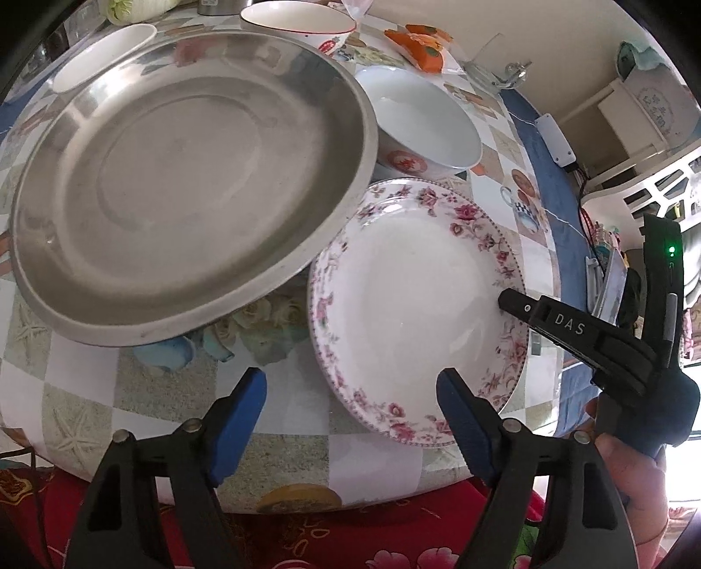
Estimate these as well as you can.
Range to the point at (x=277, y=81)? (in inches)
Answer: Its depth is about 5.6 in.
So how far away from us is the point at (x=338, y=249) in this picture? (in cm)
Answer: It's about 15.9 cm away.
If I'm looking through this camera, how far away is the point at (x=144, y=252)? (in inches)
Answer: 4.3 in, roughly.
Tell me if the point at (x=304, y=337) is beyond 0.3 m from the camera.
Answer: No.
